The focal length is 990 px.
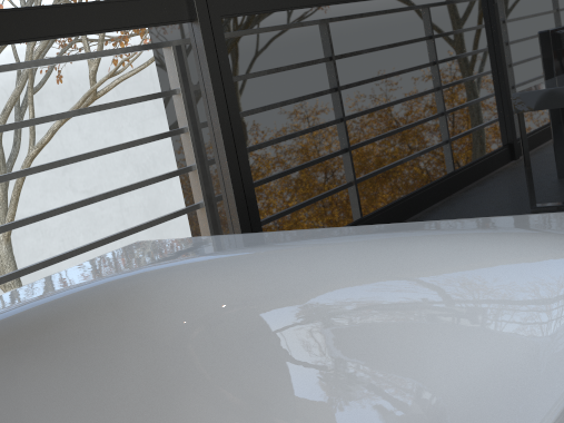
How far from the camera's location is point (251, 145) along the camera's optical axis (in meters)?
3.36

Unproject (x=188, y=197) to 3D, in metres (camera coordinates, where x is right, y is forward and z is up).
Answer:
(-0.68, 7.24, 0.10)

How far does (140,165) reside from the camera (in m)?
4.87

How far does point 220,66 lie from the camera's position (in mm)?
3356

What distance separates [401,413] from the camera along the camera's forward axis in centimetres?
158

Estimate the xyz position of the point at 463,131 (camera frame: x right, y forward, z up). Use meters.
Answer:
(0.54, 2.93, 0.24)

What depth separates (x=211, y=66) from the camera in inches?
131

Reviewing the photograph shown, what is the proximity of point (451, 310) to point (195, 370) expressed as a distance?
0.47 m

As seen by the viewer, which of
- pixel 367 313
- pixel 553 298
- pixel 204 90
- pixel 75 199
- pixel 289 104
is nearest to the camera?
pixel 553 298

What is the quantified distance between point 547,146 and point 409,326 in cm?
139

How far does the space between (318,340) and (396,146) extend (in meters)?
1.48

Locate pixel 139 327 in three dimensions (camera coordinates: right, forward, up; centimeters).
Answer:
(-25, 173, -20)

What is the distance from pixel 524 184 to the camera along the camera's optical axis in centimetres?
287

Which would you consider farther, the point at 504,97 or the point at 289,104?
the point at 289,104

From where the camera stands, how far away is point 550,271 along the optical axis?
4.58 ft

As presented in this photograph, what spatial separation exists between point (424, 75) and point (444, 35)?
14cm

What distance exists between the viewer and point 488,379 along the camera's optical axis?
1463 mm

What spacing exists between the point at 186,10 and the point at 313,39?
0.45 metres

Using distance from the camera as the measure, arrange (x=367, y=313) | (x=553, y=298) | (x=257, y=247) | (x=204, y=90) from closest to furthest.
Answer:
(x=553, y=298) < (x=367, y=313) < (x=257, y=247) < (x=204, y=90)

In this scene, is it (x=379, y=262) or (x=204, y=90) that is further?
(x=204, y=90)

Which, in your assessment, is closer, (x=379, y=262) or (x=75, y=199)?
(x=379, y=262)

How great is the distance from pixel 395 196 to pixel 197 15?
891mm

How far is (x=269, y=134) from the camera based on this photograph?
331 cm
